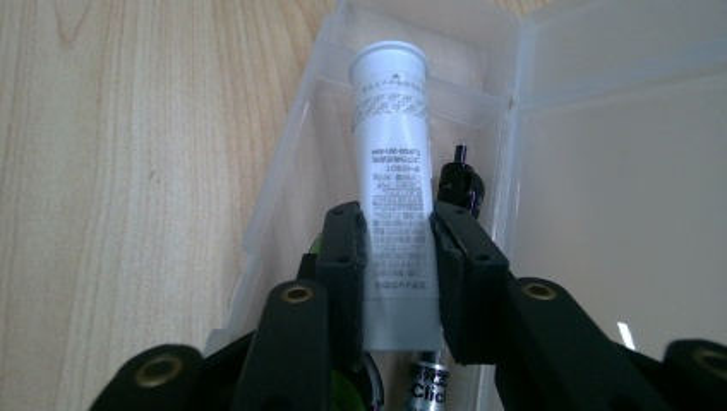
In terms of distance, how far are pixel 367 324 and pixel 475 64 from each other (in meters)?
0.128

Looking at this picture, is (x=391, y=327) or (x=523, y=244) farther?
(x=523, y=244)

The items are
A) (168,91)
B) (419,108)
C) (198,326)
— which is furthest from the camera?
(168,91)

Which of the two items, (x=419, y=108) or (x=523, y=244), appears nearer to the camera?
(x=419, y=108)

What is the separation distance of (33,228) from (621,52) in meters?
0.194

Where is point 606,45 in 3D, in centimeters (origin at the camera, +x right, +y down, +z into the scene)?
(8.4, -5.5, 12.8)

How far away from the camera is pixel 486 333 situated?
6.9cm

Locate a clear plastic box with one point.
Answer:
[283, 180]

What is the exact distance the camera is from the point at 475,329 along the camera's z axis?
69mm

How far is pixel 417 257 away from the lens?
0.077m

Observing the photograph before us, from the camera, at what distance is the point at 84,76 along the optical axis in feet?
0.417

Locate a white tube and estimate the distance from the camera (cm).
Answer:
(393,161), 8.3 cm

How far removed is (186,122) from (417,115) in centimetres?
8.5

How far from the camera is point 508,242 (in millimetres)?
137

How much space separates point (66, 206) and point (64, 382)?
5.1 centimetres

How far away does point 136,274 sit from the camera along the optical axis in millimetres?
112

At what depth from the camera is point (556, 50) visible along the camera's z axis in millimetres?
140

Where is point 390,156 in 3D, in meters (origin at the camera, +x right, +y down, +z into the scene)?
(0.006, -0.011, 0.083)

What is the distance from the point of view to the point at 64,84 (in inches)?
4.92
